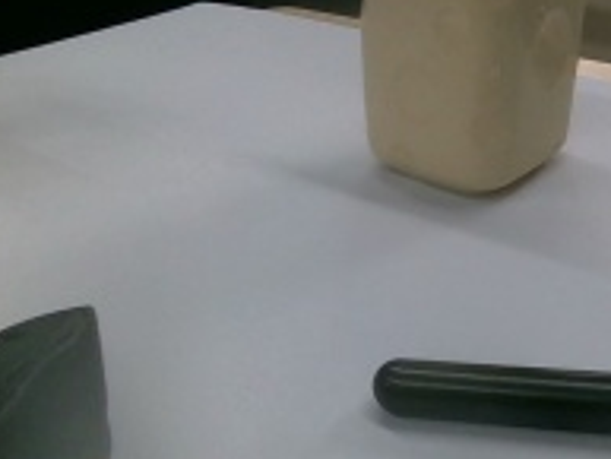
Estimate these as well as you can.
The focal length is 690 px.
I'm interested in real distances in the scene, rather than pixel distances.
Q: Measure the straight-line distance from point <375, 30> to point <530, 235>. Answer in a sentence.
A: The straight-line distance between point <375, 30> and point <530, 235> is 113 mm.
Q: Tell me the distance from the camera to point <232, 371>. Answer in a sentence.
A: The camera depth at point <232, 371> is 228 mm.
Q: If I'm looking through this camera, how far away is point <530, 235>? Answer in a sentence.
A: Measured from the camera, point <530, 235> is 282 mm away.
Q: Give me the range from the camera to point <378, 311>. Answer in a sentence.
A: Measured from the camera, point <378, 311> is 248 mm away.
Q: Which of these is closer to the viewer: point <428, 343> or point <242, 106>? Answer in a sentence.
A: In the depth comparison of point <428, 343> and point <242, 106>, the closer one is point <428, 343>.
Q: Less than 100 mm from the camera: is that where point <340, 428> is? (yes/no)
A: No.
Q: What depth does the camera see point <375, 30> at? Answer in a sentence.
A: The photo places point <375, 30> at a depth of 308 mm.
